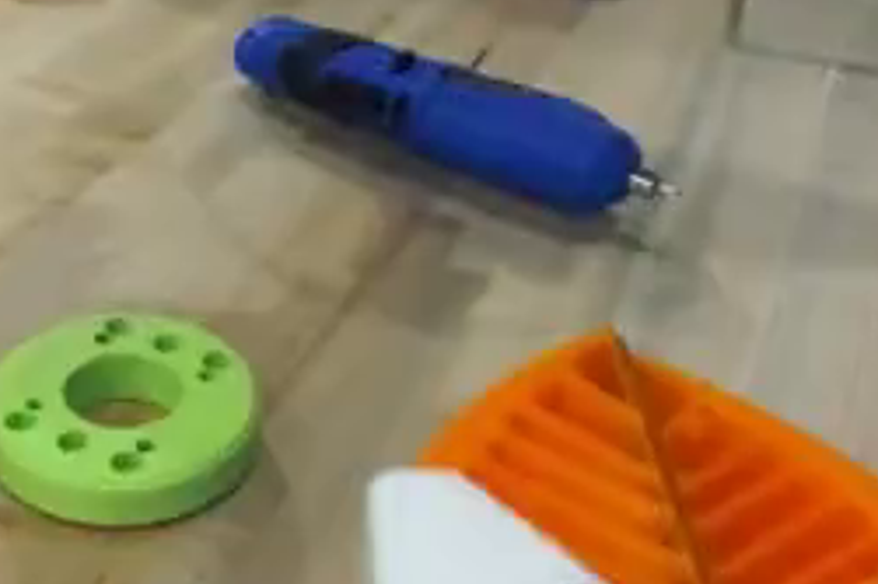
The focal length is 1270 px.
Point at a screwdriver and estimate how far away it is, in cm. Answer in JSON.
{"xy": [484, 127], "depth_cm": 55.3}
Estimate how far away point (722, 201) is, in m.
0.581
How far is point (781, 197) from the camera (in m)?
0.588
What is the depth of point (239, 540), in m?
0.388
